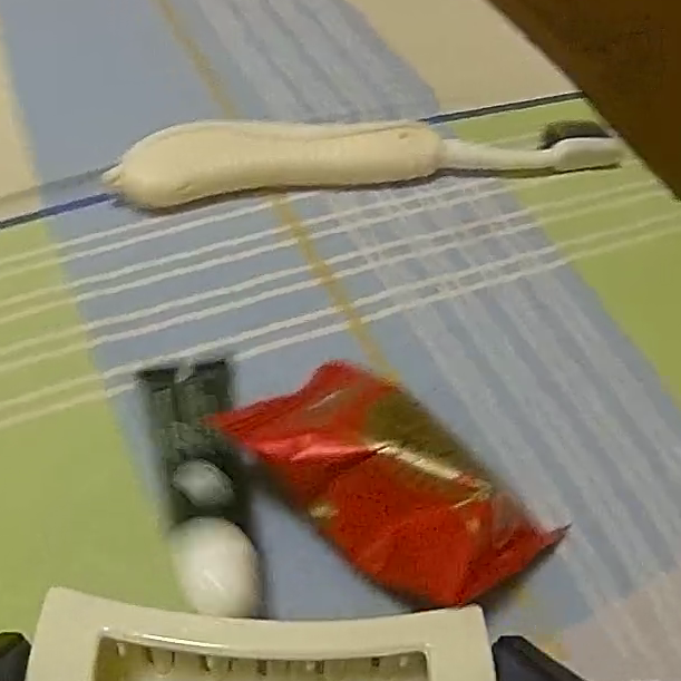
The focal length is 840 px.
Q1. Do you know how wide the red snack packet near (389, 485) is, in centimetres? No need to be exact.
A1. Something like 4 centimetres.

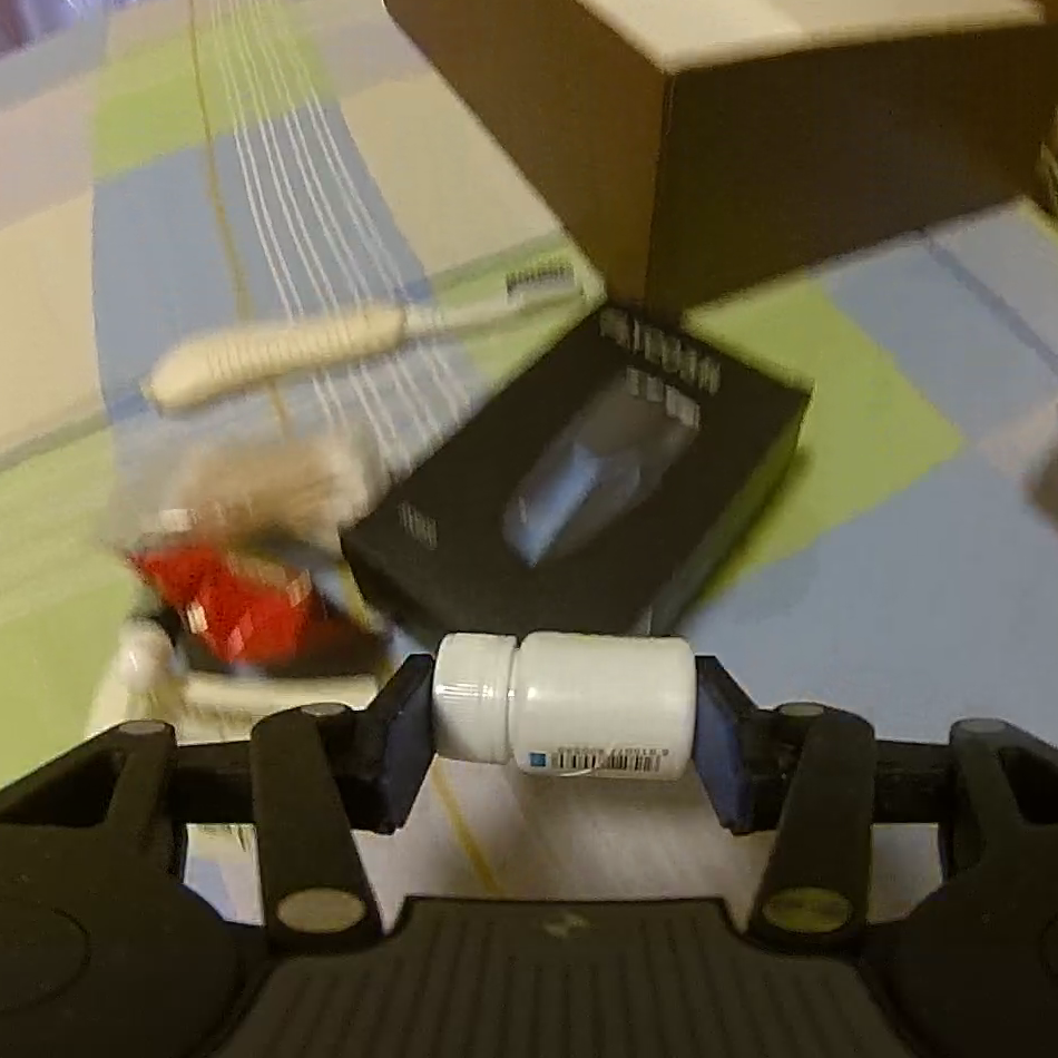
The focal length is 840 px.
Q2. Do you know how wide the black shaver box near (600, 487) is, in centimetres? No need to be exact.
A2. Something like 8 centimetres.

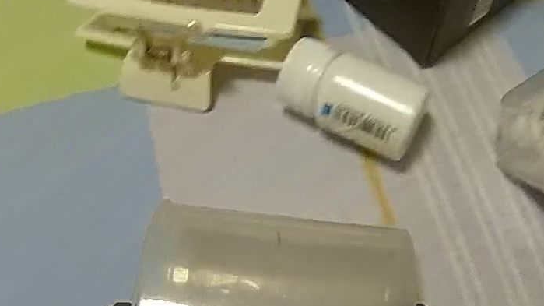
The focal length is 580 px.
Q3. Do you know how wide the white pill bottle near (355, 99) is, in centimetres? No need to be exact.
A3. Something like 3 centimetres.

